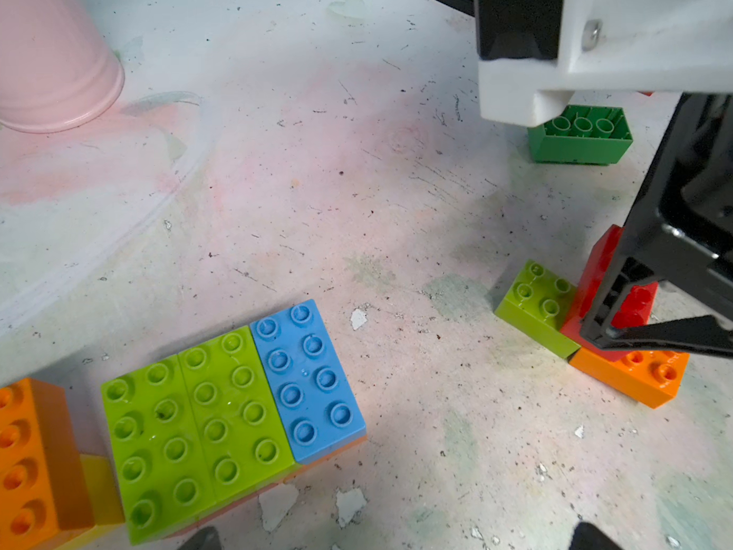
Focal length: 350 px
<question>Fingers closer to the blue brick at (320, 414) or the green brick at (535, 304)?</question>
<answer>blue brick</answer>
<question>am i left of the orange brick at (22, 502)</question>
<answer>Nope</answer>
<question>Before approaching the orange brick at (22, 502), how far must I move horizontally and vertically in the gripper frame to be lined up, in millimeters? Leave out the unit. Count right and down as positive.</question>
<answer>(-141, 27)</answer>
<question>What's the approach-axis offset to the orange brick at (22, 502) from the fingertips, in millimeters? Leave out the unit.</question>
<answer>29</answer>
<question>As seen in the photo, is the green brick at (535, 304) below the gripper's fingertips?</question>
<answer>Nope</answer>
